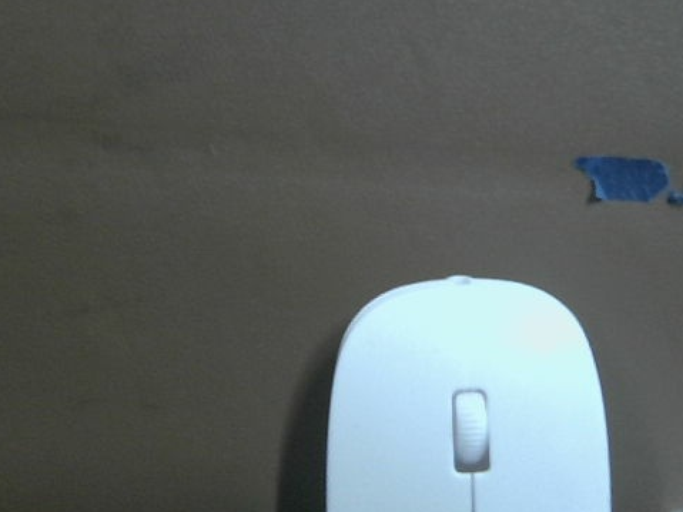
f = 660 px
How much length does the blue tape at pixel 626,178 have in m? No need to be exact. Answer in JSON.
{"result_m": 0.02}
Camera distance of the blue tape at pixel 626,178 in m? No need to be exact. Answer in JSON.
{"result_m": 0.15}
